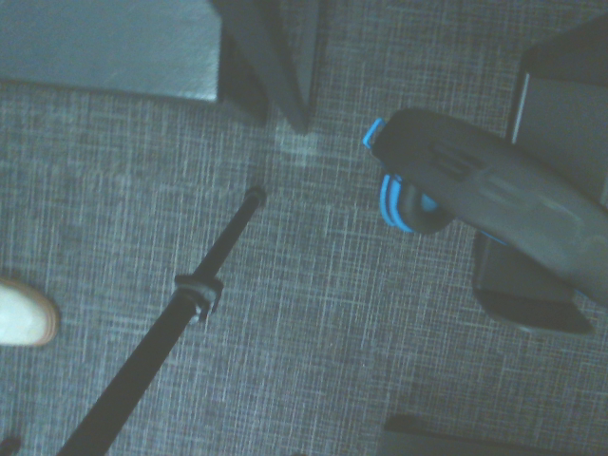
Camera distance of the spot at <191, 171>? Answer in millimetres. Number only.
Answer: 901
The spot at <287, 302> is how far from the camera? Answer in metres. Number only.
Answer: 0.918
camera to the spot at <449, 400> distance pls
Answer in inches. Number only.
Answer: 36.4
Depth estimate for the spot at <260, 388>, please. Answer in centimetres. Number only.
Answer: 93.8
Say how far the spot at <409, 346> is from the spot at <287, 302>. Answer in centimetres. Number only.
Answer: 20.7
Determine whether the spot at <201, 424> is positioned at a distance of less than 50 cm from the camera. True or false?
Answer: False
